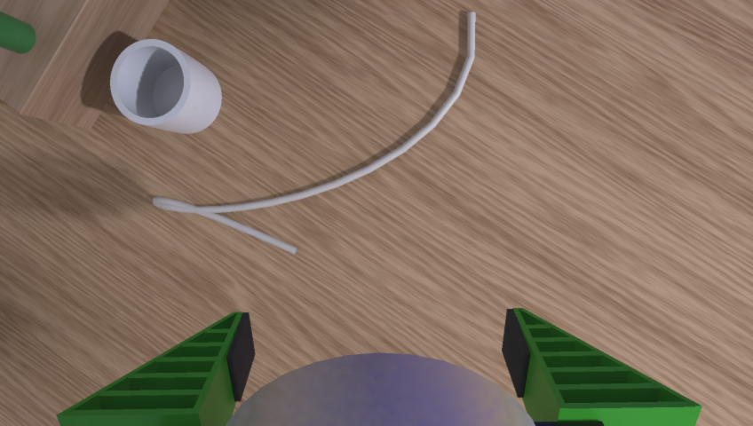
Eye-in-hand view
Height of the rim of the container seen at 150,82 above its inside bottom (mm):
32
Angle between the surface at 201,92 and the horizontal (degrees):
89
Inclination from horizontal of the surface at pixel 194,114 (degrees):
89
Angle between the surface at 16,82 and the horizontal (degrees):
0
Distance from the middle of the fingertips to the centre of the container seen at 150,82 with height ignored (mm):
165
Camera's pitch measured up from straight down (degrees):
7
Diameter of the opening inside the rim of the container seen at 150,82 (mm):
37
